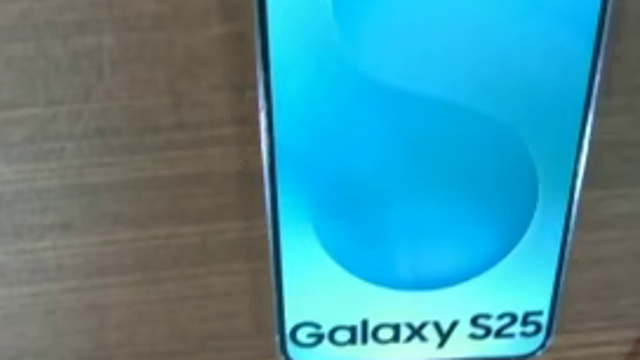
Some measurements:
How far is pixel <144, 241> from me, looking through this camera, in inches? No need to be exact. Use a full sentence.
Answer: The distance between the lens and pixel <144, 241> is 7 in.
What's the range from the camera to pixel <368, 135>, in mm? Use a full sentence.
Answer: The estimated depth of pixel <368, 135> from the camera is 159 mm.
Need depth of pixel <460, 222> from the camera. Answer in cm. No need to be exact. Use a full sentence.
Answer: The camera sees pixel <460, 222> at a depth of 17 cm.
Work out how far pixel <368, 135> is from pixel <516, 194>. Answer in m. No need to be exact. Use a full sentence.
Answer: The direct distance between pixel <368, 135> and pixel <516, 194> works out to 0.04 m.
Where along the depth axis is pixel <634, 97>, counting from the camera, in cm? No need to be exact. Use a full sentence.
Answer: The distance between the lens and pixel <634, 97> is 17 cm.
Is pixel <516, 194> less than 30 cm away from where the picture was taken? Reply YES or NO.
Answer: YES
